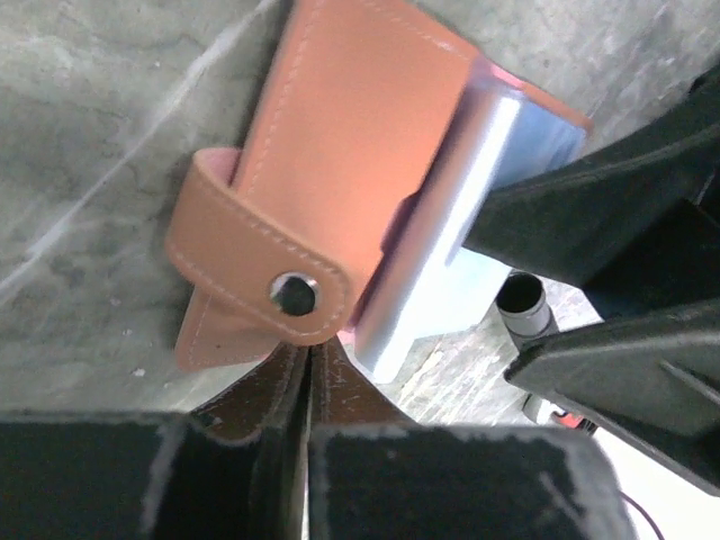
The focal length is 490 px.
### In this picture, how far from the camera is the point at (x=714, y=334)?
A. 114 mm
B. 195 mm
A

### Which would the camera see as farther away: the point at (x=226, y=515) or the point at (x=646, y=470)?
A. the point at (x=226, y=515)
B. the point at (x=646, y=470)
B

### how much farther is the point at (x=696, y=62) compared to the point at (x=29, y=164)
A. 181 mm
B. 82 mm
A

### What distance separates the point at (x=714, y=334) from the point at (x=226, y=515)?
A. 892 mm
B. 115 mm
C. 228 mm
D. 451 mm
B

### Please compare the point at (x=349, y=203) and the point at (x=529, y=24) and say which is nearer to the camera.
A. the point at (x=349, y=203)
B. the point at (x=529, y=24)
A

### Let me check the distance from the point at (x=529, y=24) to the point at (x=696, y=62).
A. 167 mm
B. 59 mm
C. 99 mm
D. 35 mm
A

### how far the point at (x=646, y=470) from the point at (x=349, y=203)
A. 2987 mm
B. 1931 mm
C. 807 mm
D. 1248 mm
C

